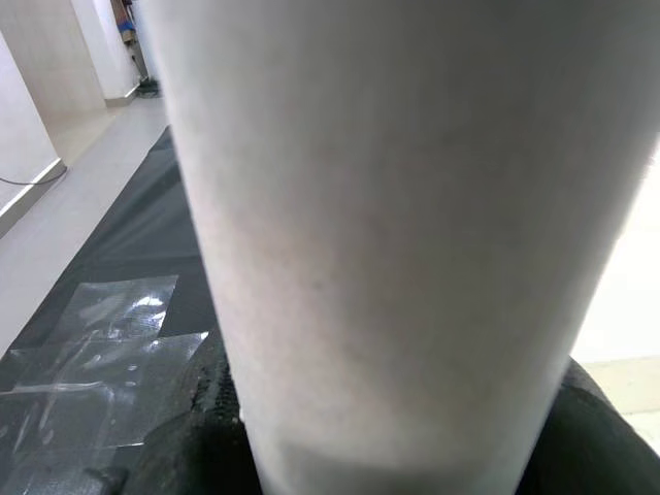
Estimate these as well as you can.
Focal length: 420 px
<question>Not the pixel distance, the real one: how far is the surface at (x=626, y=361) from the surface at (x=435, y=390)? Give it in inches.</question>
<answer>4.8 inches</answer>
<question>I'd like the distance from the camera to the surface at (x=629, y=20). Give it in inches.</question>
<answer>1.8 inches</answer>
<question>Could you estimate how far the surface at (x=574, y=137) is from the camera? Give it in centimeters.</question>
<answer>5.0 centimeters</answer>
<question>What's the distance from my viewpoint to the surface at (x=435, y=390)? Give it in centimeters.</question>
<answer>6.3 centimeters</answer>
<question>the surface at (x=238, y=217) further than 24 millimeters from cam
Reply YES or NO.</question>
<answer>YES</answer>
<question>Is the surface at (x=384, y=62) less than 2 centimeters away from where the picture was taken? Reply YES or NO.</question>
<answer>NO</answer>
